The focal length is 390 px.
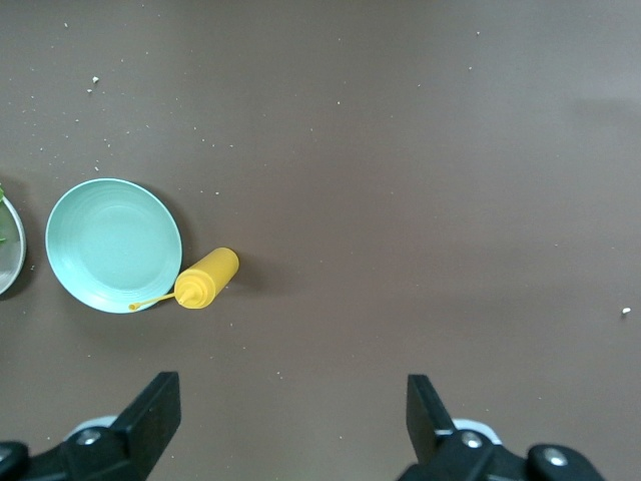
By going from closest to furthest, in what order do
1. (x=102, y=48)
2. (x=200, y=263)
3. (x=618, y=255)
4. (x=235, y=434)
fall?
(x=200, y=263) → (x=102, y=48) → (x=618, y=255) → (x=235, y=434)

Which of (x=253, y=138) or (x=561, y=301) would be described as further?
(x=561, y=301)

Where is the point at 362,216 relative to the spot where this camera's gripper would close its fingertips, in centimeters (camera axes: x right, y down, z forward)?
(6.8, -9.7, 40.4)

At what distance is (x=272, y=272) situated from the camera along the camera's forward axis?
0.58 metres

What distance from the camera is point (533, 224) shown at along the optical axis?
56.7 centimetres

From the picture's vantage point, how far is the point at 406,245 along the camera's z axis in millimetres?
575

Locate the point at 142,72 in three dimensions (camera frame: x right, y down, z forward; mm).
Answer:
(-252, -237, 536)

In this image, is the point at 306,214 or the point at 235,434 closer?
the point at 306,214

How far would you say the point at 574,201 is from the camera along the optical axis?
1.838 feet

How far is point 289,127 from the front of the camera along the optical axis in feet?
1.79

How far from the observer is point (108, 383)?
0.62 metres

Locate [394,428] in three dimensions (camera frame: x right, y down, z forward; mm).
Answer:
(116, 304, 629)

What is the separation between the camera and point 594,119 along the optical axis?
21.25 inches

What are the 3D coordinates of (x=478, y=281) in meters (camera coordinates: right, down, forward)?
(0.234, 0.059, 0.584)

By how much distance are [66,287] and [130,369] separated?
16.3 centimetres

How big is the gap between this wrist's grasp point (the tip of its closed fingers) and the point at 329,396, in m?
0.49

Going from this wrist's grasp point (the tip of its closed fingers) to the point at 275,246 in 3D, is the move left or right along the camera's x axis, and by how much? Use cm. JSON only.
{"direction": "left", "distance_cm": 5.9}

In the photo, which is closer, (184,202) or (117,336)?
(184,202)

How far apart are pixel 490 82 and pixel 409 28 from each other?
0.13m

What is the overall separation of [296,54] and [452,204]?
30.4cm

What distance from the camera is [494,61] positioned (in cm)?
52.8

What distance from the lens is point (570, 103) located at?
1.759 feet

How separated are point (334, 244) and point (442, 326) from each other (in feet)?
0.69

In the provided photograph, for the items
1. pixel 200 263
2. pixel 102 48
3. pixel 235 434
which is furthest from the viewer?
pixel 235 434

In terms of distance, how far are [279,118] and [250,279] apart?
0.24m

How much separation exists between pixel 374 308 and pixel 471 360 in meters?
0.18

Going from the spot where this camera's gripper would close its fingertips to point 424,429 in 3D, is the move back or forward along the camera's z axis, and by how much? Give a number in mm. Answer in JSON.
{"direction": "back", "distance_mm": 41}
